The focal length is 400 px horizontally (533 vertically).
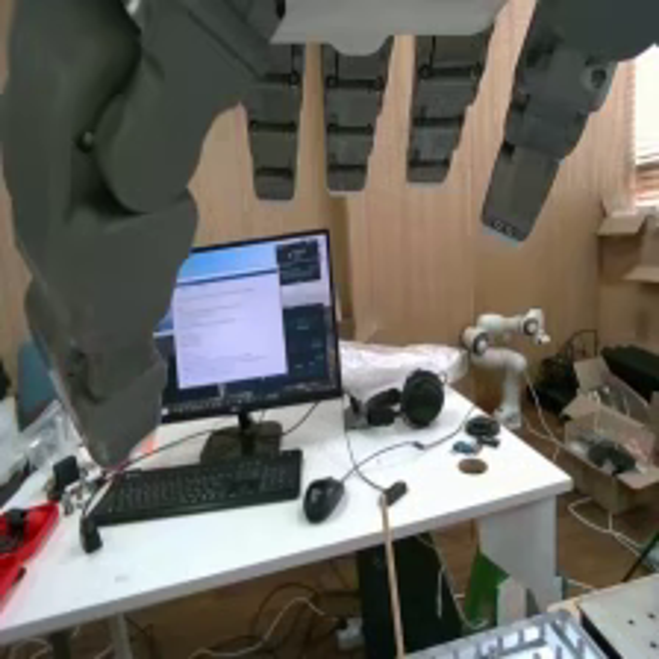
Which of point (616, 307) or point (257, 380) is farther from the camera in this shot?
point (616, 307)

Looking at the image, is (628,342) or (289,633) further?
(628,342)

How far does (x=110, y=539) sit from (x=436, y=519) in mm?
622

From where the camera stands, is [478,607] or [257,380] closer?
[257,380]

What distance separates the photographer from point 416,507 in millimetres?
754

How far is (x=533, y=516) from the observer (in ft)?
2.538

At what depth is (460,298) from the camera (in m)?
2.749

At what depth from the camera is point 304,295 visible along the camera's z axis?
1022mm

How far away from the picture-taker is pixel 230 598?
1683 mm

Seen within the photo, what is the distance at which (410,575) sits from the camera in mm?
993

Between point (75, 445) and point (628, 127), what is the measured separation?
362.2cm

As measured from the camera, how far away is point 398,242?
103.12 inches

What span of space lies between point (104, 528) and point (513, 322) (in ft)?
8.293

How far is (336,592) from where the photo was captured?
5.414 ft

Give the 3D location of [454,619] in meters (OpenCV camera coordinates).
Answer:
(0.266, 0.484, 0.882)

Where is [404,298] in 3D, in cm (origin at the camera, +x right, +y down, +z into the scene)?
(46.5, -14.8, 266.1)

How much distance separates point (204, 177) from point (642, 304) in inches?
118.50

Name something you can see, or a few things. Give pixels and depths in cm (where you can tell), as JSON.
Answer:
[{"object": "slatted window", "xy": [645, 110]}, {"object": "white table", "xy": [419, 507], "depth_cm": 75.3}, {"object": "lit monitor", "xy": [228, 330], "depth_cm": 101.8}]
